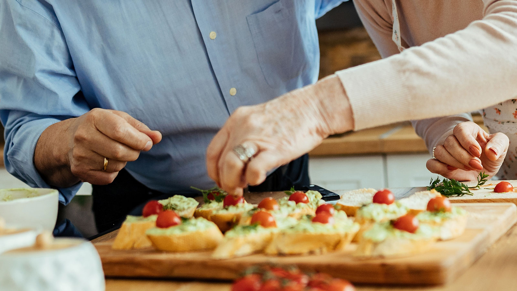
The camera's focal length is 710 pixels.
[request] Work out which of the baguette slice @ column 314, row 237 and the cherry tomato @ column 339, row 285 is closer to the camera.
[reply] cherry tomato
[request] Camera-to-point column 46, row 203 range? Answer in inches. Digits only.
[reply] 30.5
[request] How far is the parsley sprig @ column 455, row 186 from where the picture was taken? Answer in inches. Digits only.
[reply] 37.3
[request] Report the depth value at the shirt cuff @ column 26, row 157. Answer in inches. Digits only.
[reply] 39.1
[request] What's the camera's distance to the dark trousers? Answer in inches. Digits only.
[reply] 46.2
